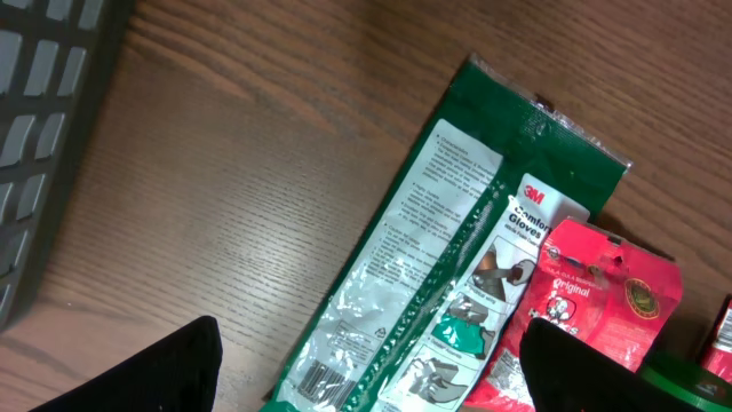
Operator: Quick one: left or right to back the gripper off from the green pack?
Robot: left
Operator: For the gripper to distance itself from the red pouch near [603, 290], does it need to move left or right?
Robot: left
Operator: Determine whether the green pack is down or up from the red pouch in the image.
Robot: up
